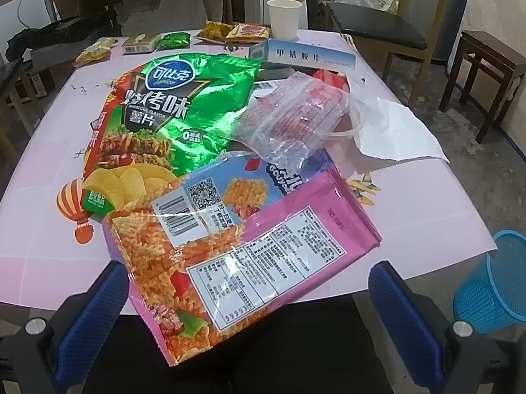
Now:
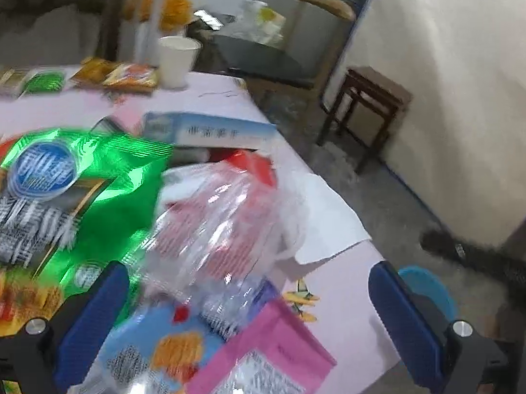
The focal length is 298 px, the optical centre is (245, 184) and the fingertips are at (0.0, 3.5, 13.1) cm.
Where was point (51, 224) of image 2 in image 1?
[170, 104]
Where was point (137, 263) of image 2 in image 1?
[227, 130]
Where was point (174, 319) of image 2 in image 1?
[246, 167]
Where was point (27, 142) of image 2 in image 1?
[158, 61]
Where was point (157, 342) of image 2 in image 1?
[229, 182]
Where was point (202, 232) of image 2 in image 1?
[274, 110]
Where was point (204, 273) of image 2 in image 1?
[271, 135]
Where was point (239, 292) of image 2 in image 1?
[298, 154]
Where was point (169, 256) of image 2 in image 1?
[249, 124]
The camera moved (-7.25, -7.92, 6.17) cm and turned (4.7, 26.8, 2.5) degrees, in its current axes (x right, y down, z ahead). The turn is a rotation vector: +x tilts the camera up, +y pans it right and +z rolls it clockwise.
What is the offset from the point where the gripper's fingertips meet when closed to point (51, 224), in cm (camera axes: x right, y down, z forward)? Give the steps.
In image 1: (170, 104)
Lens distortion: too large to triangulate
Depth ~ 16.3 cm
Right of the camera ~ -12.7 cm
Down from the camera ~ 2.6 cm
Offset = (right, down, depth) - fingertips = (-12.7, 2.6, 16.3) - (0.0, 3.5, 13.1) = (-12.7, -0.9, 3.2) cm
Between the fingers? no
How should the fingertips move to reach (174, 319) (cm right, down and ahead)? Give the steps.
In image 1: (246, 167)
Lens distortion: too large to triangulate
Depth ~ 17.6 cm
Right of the camera ~ -4.6 cm
Down from the camera ~ 8.8 cm
Offset = (right, down, depth) - fingertips = (-4.6, 8.8, 17.6) - (0.0, 3.5, 13.1) = (-4.6, 5.3, 4.5) cm
Between the fingers? no
